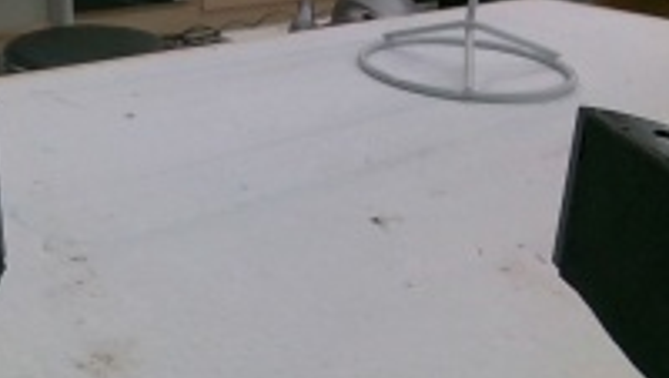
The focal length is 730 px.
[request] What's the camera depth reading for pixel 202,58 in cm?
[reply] Roughly 48.0 cm.
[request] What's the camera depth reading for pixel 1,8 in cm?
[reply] Roughly 184.5 cm.
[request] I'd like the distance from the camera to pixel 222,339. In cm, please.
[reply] Roughly 21.7 cm.
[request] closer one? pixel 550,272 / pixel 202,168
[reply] Pixel 550,272.
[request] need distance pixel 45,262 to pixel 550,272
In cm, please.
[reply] Roughly 17.5 cm.
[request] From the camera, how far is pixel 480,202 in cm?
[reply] Roughly 31.7 cm.
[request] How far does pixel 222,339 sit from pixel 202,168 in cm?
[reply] Roughly 12.1 cm.
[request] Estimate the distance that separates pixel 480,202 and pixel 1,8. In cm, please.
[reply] Roughly 187.8 cm.
